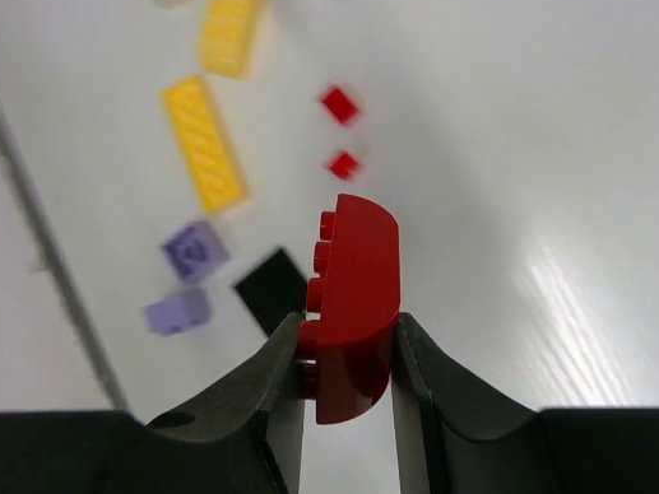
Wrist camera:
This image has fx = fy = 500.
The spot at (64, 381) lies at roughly 15.5in from the camera.
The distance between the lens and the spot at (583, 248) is 11.3in.
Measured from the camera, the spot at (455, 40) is 12.2in away.
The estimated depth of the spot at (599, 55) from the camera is 11.2in.
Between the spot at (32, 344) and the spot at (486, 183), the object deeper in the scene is the spot at (32, 344).
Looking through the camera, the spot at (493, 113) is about 11.9in away.
